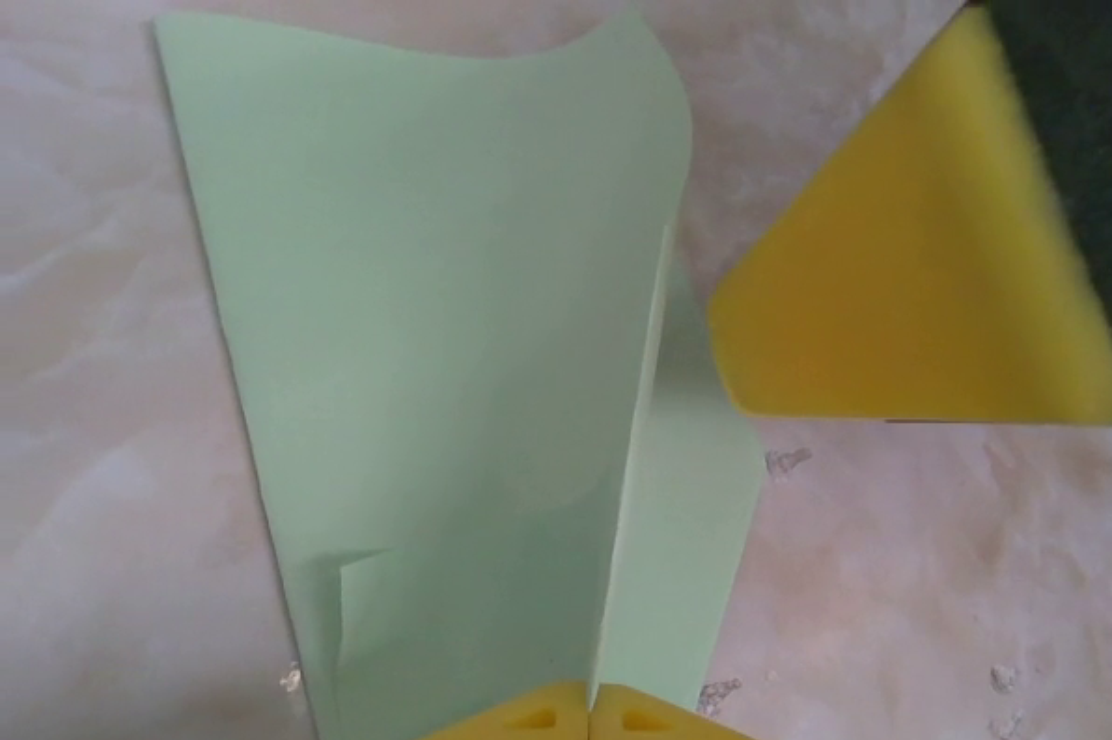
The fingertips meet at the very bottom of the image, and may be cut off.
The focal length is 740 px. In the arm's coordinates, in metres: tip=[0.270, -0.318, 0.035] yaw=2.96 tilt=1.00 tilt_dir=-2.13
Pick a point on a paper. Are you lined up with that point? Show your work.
Paper: at (437, 237)
Spot straight below the gripper: (521, 731)
Error right in the image ≈ -0.022 m
Error up in the image ≈ 0.084 m
Image right, in the arm's axes = (cos(yaw), sin(yaw)) = (cos(2.96), sin(2.96)) = (-0.984, 0.181)
Image up, in the arm's axes = (-sin(yaw), cos(yaw)) = (-0.181, -0.984)
Move = error right * image right + error up * image up = -0.022 * (-0.984, 0.181) + 0.084 * (-0.181, -0.984) = (0.006, -0.087) m
New position = tip + move = (0.270, -0.318) + (0.006, -0.087) = (0.276, -0.405) m
Distance to move = sqrt(0.006^2 + (-0.087)^2) = 0.087 m
Lined up (within 0.02 m)? 0.087 >= 0.02, so no
